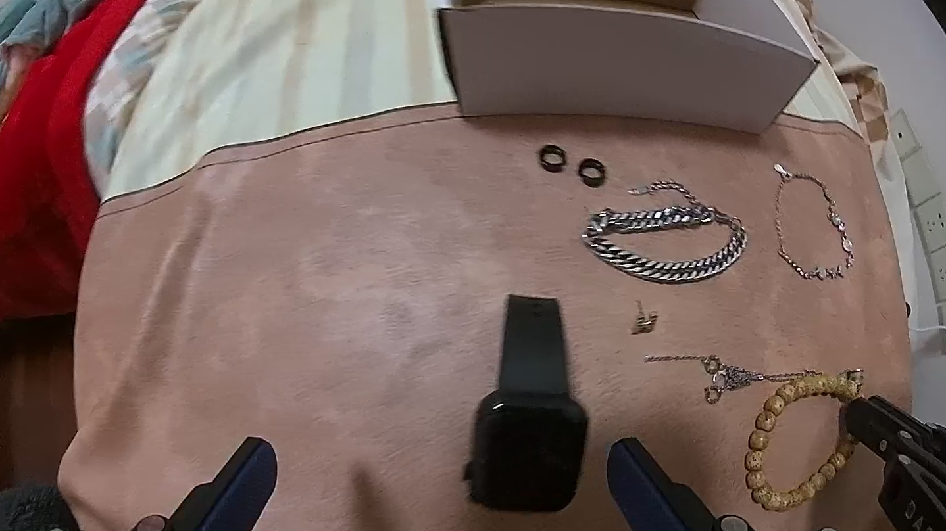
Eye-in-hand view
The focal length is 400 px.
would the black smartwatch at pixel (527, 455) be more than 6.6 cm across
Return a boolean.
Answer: False
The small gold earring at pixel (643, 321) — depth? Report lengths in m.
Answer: 0.151 m.
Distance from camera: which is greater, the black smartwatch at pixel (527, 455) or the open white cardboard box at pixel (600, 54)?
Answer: The open white cardboard box.
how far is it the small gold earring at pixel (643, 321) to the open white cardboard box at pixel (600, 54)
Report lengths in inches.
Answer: 4.5 in.
